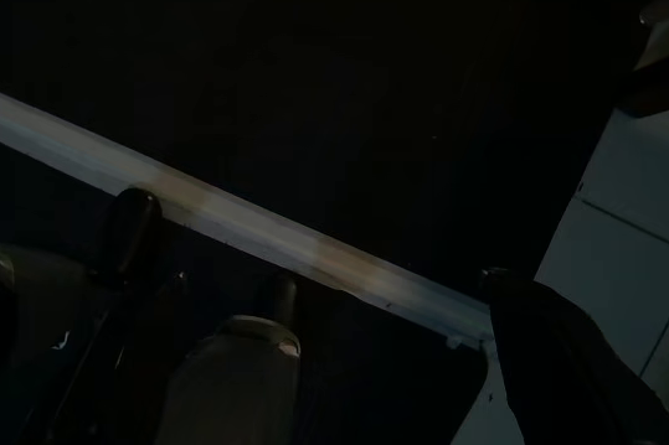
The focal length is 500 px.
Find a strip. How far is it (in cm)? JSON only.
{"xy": [98, 161], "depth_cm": 66.1}
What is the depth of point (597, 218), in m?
0.674
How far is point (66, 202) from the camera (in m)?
0.668
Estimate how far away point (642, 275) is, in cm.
67.3
